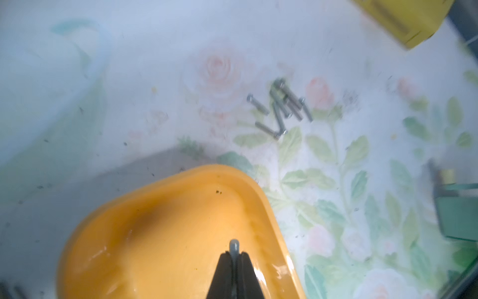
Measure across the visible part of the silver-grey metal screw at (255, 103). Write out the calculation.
Real size: about 3.7 cm
Endpoints: (247, 95), (267, 115)
Size in the image = sqrt((267 - 247)^2 + (115 - 95)^2) = 28 px
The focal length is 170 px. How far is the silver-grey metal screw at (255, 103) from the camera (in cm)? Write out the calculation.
Distance from the camera = focal length * real size / size in the image = 170 * 3.7 / 28 = 22.5 cm
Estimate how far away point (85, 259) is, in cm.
13.6
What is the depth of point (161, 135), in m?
0.20
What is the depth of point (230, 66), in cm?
22.6
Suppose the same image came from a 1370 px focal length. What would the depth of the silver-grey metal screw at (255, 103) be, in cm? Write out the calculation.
Distance from the camera = focal length * real size / size in the image = 1370 * 3.7 / 28 = 181.0 cm
